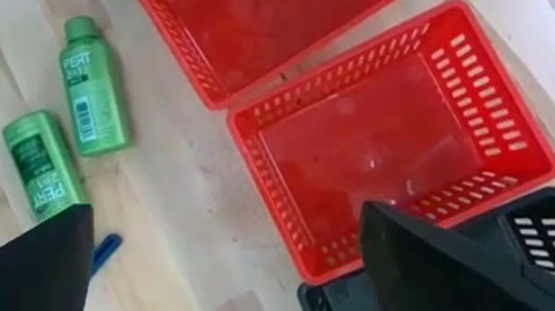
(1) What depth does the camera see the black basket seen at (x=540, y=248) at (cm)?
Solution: 33.1 cm.
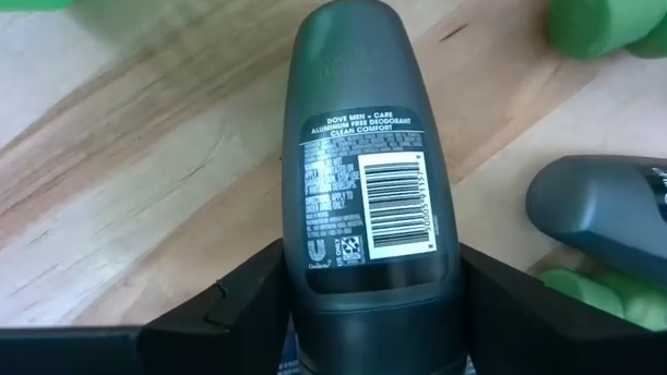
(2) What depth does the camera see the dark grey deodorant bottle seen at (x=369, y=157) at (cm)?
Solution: 7.8 cm.
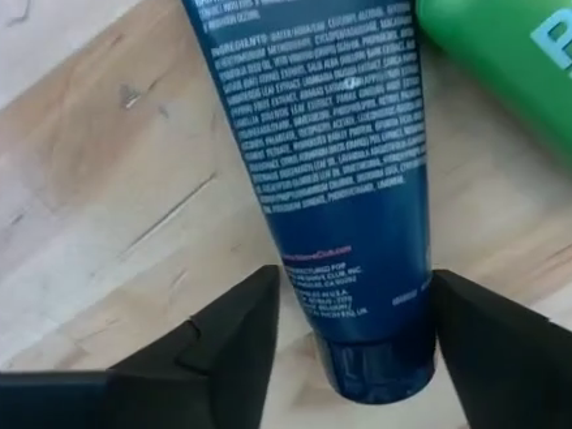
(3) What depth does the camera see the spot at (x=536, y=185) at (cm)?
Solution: 10.8 cm.
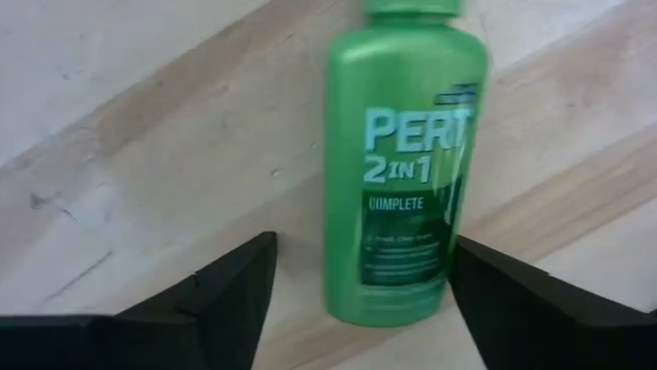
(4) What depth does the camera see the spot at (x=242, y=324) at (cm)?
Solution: 7.7 cm.
